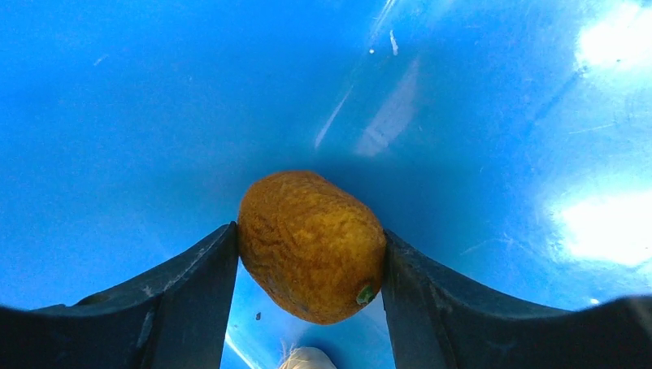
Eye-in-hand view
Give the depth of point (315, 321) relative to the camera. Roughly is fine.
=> 12 cm
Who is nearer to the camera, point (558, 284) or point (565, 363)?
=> point (565, 363)
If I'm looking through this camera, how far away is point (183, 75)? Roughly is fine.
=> 18 cm
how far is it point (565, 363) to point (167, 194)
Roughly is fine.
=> 21 cm
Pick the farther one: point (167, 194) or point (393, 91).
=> point (167, 194)
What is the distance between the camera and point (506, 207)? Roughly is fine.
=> 13 cm
